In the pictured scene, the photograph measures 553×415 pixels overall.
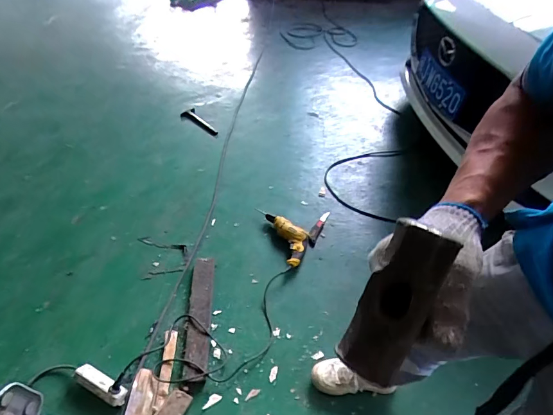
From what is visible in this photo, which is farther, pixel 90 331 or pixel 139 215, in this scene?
pixel 139 215

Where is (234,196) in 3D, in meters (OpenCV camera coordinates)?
(-0.196, -0.053, 1.679)

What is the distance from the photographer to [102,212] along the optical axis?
1.686 metres

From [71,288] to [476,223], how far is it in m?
1.462

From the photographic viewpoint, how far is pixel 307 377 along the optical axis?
1.143 metres

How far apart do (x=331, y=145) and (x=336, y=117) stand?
10.00 inches

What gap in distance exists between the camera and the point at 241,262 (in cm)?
144.8

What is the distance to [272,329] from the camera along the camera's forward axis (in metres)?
1.241

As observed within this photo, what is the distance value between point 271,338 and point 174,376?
0.329m

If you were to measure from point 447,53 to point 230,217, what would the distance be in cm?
111.4

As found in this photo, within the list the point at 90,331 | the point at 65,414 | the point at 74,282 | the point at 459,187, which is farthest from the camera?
the point at 74,282

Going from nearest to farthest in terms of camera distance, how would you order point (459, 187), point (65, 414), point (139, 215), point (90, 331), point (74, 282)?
point (459, 187), point (65, 414), point (90, 331), point (74, 282), point (139, 215)

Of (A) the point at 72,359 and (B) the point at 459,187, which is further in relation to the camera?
(A) the point at 72,359

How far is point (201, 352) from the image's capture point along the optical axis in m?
1.155

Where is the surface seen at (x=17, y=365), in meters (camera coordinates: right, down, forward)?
(-0.839, 0.512, 1.157)

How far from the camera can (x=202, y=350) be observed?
115.9 cm

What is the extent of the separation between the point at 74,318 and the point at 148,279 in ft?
0.909

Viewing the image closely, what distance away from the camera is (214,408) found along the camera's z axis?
3.513ft

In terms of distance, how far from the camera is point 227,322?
1267 mm

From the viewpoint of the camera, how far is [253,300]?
52.30 inches

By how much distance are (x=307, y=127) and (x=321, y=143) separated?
221mm

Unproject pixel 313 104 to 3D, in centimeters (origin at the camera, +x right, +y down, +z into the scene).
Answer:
(23.6, -65.4, 227.2)

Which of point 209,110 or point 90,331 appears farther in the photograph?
point 209,110
